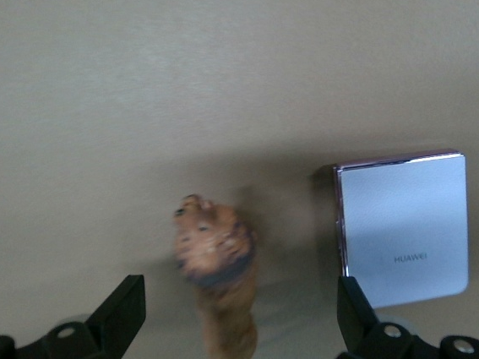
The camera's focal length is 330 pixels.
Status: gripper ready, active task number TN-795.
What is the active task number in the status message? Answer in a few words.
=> TN-795
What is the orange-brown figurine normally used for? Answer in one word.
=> Decoration
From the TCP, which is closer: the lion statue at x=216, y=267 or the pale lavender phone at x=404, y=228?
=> lion statue
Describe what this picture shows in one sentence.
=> A blurry orange-brown animal figurine and a shiny, pale bluish square device marked HUAWEI are on a plain beige surface, with two black gripper fingers at the bottom.
